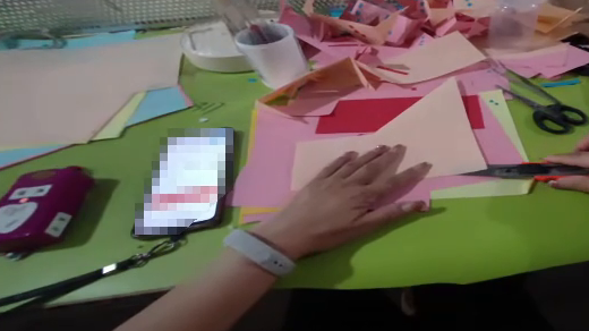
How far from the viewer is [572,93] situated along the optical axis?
0.371 m

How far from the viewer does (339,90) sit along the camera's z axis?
49.9 centimetres

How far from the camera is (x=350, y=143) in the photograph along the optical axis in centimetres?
42.3

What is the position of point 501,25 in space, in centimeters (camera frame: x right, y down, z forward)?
(31.8, -29.7, 47.3)

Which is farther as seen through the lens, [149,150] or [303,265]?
[149,150]

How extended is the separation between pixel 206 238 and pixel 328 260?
0.418 ft

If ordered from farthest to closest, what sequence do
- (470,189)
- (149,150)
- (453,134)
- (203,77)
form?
(203,77), (149,150), (453,134), (470,189)

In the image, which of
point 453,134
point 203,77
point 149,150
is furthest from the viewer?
point 203,77

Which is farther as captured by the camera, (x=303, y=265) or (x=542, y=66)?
(x=542, y=66)

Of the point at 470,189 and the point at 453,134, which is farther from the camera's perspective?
the point at 453,134

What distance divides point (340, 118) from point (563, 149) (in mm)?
276

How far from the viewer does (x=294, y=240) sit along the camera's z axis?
323 millimetres

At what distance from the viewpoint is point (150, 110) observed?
578 mm

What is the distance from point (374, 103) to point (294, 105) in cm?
11.0

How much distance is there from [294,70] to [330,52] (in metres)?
0.095

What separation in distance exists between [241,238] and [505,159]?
10.58 inches

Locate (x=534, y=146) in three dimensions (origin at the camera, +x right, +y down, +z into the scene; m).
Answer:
(0.260, -0.023, 0.340)

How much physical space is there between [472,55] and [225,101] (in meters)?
0.368

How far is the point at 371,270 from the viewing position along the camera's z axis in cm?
32.4

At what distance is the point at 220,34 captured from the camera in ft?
2.050

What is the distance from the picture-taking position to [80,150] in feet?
1.822

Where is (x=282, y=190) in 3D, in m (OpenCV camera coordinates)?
(-0.009, 0.034, 0.411)

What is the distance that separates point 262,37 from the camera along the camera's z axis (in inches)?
18.71
